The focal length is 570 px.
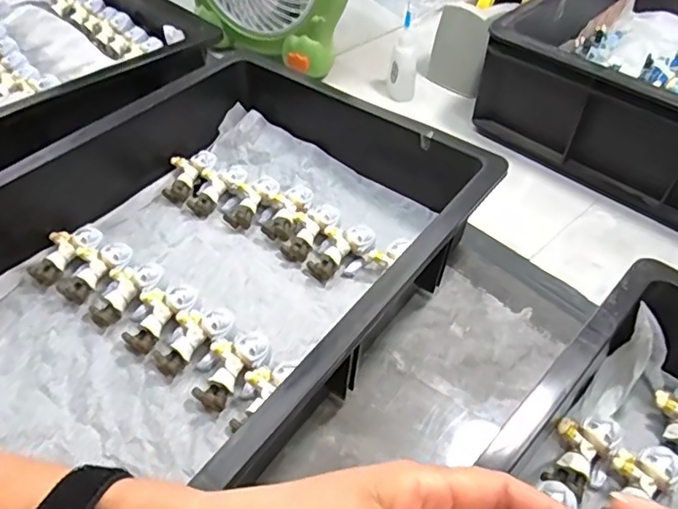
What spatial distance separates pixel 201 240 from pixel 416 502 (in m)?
0.352

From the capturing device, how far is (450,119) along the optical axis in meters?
0.657

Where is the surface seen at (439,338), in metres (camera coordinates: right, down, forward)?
(0.080, 0.066, 0.447)

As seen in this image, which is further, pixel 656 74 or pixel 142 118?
pixel 656 74

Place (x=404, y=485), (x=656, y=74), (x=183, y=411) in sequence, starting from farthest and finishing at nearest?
(x=656, y=74) → (x=183, y=411) → (x=404, y=485)

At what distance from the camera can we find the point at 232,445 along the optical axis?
29.1cm

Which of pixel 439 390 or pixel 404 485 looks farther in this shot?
pixel 439 390

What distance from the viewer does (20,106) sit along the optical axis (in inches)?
20.42

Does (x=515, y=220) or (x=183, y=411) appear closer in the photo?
(x=183, y=411)

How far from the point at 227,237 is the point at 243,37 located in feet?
1.213

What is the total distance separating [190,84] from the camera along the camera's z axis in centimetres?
55.2

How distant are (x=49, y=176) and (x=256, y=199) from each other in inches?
6.82

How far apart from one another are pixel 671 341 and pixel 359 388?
0.230m

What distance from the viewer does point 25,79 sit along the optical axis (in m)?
0.619

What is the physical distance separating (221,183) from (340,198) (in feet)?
0.375

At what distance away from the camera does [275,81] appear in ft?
1.962

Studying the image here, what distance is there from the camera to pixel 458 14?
2.231ft

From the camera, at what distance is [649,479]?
1.135ft

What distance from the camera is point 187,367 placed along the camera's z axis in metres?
0.414

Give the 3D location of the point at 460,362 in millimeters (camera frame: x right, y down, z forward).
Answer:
(93, 82, 433)

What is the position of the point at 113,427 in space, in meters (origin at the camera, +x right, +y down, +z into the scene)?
(-0.153, 0.117, 0.384)

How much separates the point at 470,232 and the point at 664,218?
0.191 m

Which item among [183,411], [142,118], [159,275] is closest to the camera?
[183,411]
